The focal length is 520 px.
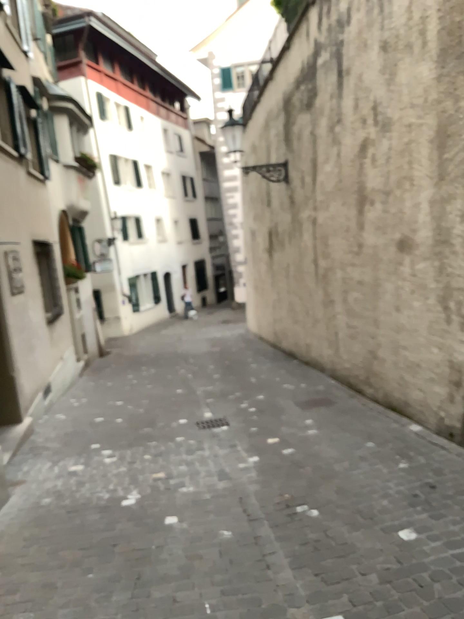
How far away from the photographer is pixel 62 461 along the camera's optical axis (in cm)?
496

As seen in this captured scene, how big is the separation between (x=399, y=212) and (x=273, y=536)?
2.92 meters

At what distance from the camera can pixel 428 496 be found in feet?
11.0

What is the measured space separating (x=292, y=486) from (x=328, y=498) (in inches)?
15.0

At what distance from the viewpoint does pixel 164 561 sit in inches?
117

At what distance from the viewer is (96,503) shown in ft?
12.8

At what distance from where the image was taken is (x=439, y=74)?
3.98 m

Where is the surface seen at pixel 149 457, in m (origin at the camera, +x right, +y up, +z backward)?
(-0.78, -1.41, -4.94)

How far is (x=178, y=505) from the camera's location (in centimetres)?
373

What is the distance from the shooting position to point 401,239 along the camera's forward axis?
462 centimetres

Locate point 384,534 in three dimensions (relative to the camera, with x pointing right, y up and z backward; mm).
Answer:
(852, -1275, -2951)

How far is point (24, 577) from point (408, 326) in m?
3.50

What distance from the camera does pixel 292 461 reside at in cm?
435

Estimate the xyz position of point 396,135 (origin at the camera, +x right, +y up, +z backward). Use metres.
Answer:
(1.41, 1.49, -4.53)

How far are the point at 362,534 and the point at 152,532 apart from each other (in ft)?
4.29

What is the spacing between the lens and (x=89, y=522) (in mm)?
3562
